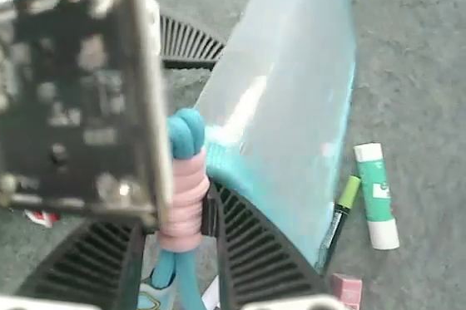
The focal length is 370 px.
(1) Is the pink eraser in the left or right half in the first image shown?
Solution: right
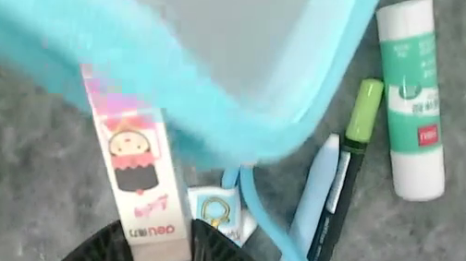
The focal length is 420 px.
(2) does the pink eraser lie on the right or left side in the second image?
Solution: left
